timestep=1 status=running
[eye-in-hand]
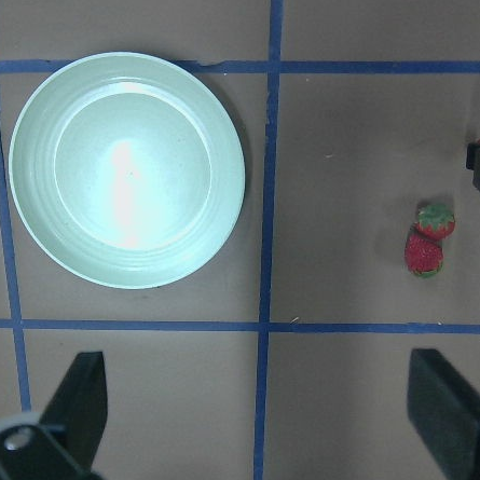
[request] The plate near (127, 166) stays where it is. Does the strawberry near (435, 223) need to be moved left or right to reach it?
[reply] left
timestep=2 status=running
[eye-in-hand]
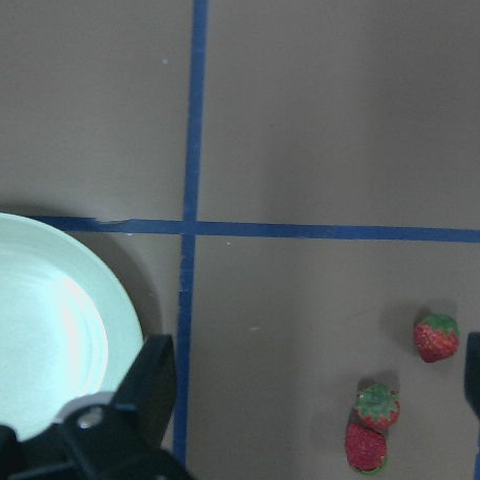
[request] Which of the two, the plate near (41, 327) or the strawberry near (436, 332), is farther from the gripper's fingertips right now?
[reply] plate
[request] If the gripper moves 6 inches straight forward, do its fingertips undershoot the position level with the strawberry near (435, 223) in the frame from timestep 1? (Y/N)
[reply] Y
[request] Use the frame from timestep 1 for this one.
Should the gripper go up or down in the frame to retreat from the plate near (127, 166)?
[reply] down
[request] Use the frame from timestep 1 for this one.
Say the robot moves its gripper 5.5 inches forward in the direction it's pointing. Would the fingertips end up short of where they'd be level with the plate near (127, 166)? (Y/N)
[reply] Y
